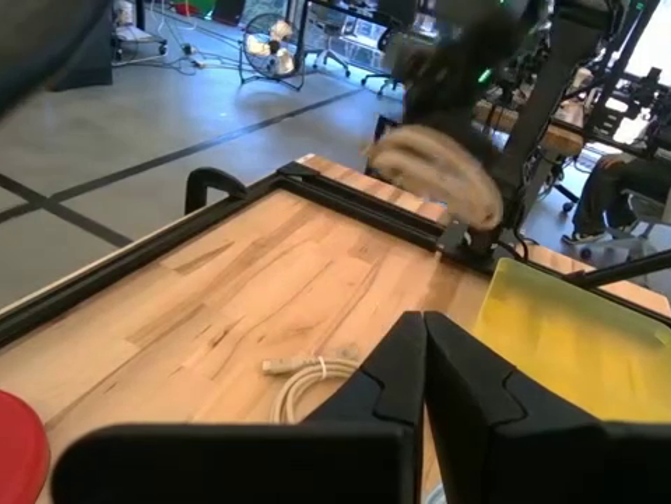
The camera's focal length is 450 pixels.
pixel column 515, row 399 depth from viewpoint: 0.06m.
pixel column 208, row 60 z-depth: 4.44m.
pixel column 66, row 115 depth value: 2.93m.
